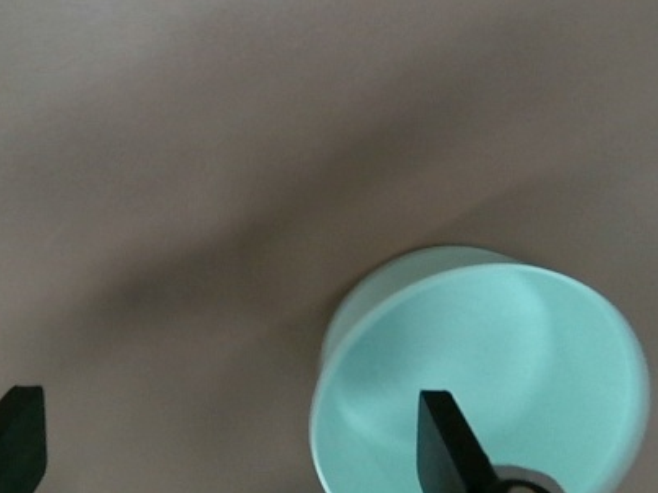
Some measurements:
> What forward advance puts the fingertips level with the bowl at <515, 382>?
That'd be 10.6 centimetres.
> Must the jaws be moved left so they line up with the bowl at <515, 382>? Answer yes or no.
no
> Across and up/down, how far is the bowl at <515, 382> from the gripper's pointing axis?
It's 11.4 centimetres to the right and 4.3 centimetres down.
